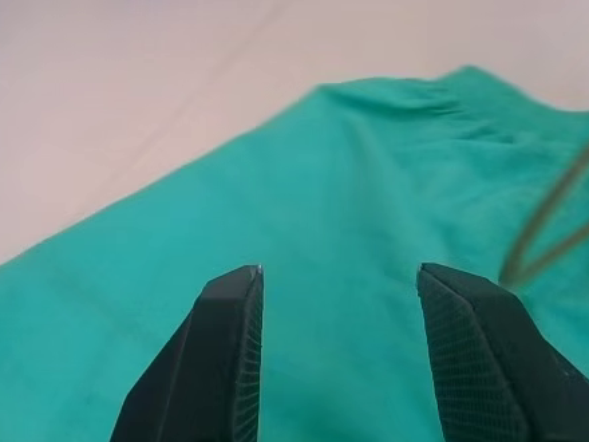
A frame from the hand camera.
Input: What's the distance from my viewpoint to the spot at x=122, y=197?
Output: 28.9 centimetres.
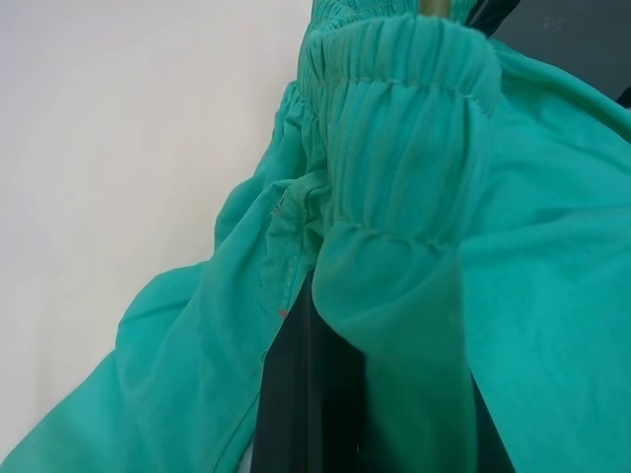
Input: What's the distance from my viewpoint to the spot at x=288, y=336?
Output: 6.7 centimetres.
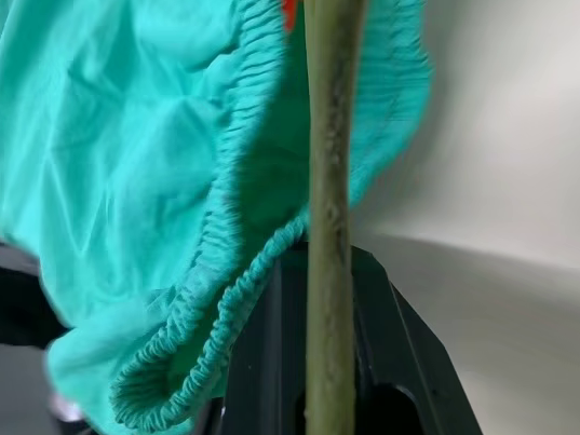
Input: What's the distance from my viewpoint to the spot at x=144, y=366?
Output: 10.1 centimetres.
